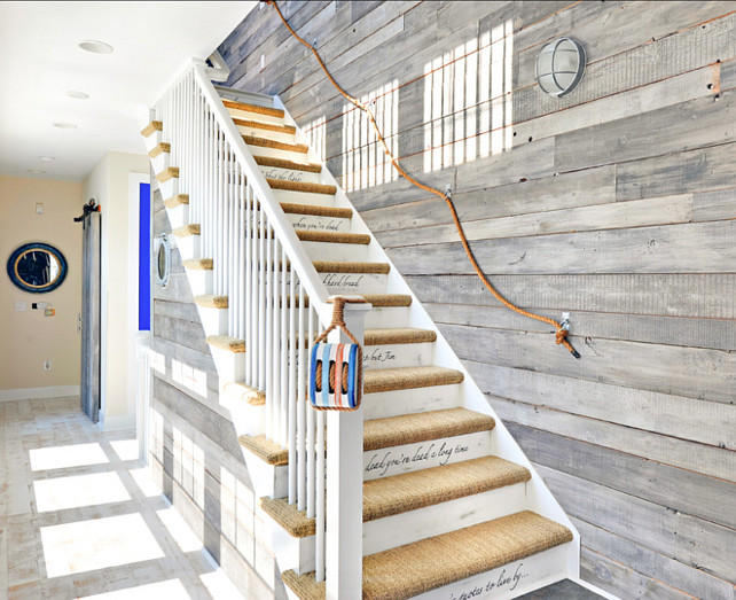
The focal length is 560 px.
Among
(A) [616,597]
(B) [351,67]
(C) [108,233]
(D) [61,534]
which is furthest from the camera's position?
(C) [108,233]

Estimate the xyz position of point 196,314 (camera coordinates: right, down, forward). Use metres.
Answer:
(-0.95, 0.08, 3.12)

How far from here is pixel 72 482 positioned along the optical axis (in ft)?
12.6

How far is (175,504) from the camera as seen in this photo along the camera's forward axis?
3.44m

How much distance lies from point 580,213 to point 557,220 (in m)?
0.11

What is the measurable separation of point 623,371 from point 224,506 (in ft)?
6.21

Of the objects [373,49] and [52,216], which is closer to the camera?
[373,49]

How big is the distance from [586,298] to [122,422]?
4632 mm

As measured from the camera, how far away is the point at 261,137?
412cm

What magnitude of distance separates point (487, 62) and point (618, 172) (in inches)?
36.5

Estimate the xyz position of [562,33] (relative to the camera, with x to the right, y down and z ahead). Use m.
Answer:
(0.78, -1.07, 2.26)

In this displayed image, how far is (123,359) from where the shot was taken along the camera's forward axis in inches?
215

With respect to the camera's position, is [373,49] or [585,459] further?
[373,49]

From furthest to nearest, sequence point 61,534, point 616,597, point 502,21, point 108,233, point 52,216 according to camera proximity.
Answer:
point 52,216
point 108,233
point 61,534
point 502,21
point 616,597

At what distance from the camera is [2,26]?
2.71 meters

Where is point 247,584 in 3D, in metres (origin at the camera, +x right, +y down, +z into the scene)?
(-0.53, 1.24, 2.45)

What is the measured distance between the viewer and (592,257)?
86.0 inches

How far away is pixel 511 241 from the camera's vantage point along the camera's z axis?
252 cm

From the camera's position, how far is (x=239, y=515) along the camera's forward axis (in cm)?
252

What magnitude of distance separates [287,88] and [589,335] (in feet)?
10.6

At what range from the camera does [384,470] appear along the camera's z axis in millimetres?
2379

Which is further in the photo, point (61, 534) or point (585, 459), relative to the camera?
point (61, 534)

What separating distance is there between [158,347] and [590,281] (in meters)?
2.90
